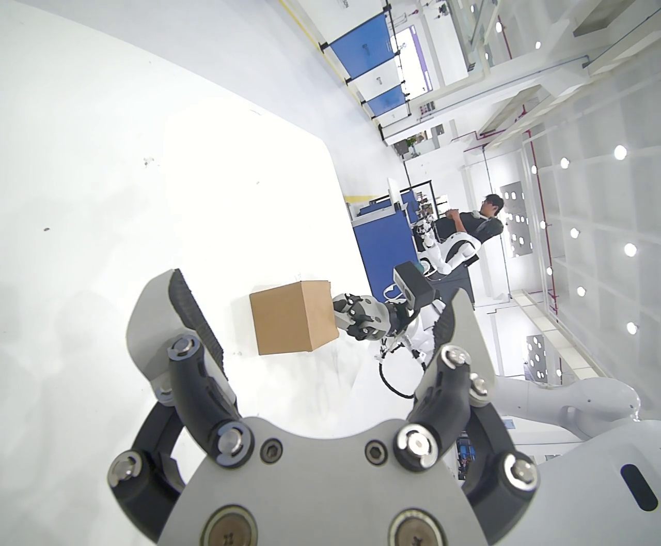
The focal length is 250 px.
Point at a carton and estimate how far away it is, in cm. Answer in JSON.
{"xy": [290, 323], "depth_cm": 29.9}
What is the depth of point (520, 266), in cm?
611.7
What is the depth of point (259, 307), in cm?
31.6
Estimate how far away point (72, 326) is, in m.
0.160
